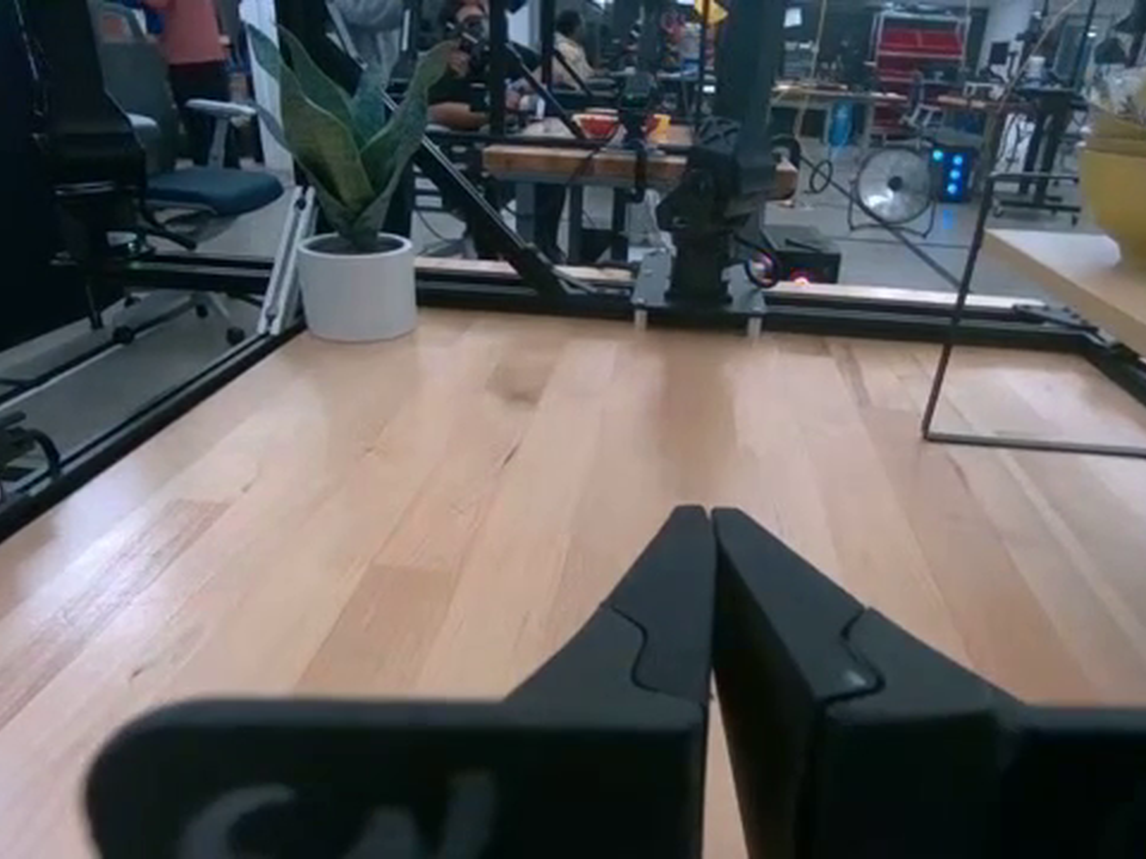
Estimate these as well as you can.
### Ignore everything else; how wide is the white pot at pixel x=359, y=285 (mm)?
92

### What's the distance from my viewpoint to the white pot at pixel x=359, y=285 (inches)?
25.5

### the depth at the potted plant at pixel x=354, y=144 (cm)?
60.4

